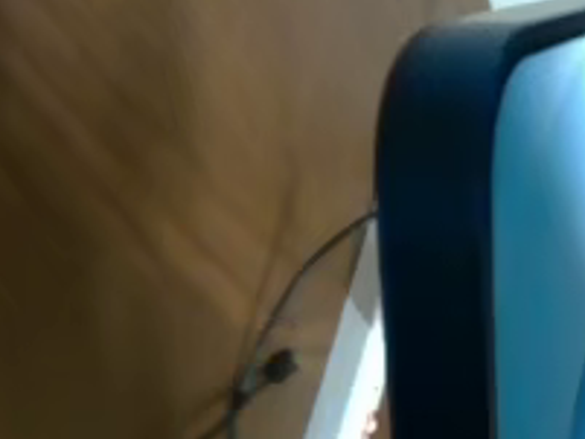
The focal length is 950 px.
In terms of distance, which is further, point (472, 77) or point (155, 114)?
point (155, 114)

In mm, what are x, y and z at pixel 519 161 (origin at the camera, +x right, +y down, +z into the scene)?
(15, -4, 61)

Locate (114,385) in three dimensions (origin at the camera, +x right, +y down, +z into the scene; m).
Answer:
(-0.070, 0.069, 0.417)

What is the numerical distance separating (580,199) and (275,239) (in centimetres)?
44.7

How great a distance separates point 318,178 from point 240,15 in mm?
130

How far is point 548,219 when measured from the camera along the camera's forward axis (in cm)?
6.8

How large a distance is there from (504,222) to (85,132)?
0.328 m

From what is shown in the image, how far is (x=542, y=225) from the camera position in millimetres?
67

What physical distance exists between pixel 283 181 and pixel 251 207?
3.5 cm

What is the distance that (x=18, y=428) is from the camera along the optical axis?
37.0cm

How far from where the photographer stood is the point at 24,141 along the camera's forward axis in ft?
1.140

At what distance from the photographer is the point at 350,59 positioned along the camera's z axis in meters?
0.569

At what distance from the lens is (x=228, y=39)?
17.58 inches

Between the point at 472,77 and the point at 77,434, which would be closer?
the point at 472,77

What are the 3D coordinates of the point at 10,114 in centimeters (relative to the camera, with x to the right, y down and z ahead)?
(-8.7, -3.3, 34.0)

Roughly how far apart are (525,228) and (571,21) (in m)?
0.020

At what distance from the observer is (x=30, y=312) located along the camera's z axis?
0.365 meters

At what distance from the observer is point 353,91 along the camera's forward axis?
0.581 meters

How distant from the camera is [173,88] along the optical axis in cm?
41.7
